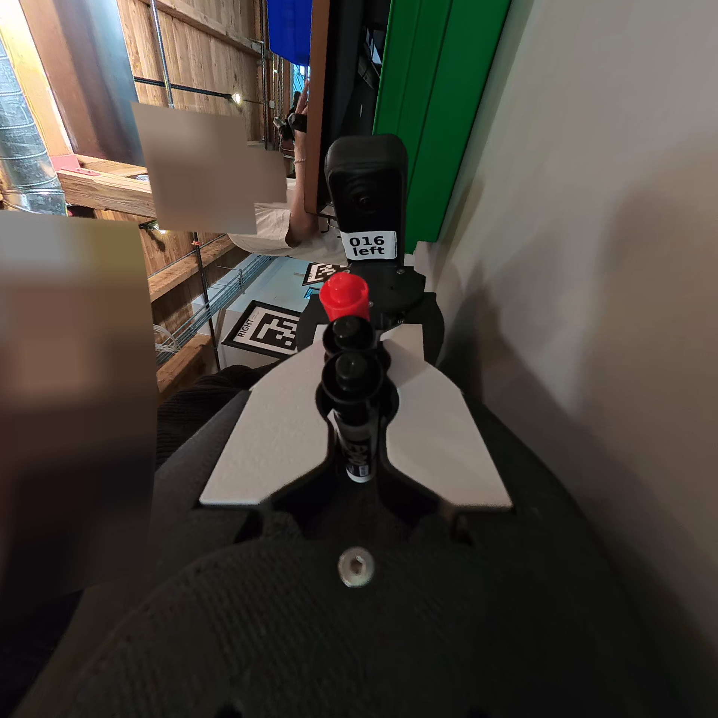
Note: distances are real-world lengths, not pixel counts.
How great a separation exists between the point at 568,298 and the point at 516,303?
0.128 ft

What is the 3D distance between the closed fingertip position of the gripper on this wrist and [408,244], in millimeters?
301

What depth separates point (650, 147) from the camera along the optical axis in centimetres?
8.6

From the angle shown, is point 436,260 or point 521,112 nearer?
point 521,112

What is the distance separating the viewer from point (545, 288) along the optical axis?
12.5 cm

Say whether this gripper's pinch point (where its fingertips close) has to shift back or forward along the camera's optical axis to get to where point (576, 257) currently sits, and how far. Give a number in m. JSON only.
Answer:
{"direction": "back", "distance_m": 0.036}

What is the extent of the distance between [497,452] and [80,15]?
2.886 m

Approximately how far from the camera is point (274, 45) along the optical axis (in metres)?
0.615

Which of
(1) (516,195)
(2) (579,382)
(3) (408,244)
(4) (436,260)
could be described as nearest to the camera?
(2) (579,382)

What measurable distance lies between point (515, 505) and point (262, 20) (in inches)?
271.21

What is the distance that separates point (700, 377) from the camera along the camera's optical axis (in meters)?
0.063

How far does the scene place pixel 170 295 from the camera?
4.091 meters

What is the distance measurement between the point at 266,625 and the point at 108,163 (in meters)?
3.564

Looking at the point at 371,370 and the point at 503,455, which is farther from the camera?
the point at 371,370

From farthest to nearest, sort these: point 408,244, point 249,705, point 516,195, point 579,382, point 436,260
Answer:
point 408,244, point 436,260, point 516,195, point 579,382, point 249,705

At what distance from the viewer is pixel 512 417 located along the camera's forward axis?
0.427 feet

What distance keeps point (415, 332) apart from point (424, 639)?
0.513 feet

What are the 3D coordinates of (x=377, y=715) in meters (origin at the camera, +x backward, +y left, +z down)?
(-0.037, -0.002, 0.044)

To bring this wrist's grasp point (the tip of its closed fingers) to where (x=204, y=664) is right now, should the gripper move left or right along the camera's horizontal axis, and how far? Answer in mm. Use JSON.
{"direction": "left", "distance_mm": 20}

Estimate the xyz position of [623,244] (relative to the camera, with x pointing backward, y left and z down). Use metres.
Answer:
(-0.089, -0.078, -0.034)

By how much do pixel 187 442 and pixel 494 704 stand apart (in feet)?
0.250

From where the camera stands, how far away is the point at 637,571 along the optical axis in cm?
6.7

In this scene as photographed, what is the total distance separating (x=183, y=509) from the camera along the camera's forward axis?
6.2cm

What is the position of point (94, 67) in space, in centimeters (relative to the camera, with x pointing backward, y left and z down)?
(-174.2, 152.8, -168.6)

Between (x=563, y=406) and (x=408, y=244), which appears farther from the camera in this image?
(x=408, y=244)

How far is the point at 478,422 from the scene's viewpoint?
0.281ft

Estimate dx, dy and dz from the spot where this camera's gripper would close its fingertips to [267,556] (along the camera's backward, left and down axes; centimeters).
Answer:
(9.4, 1.5, 4.1)
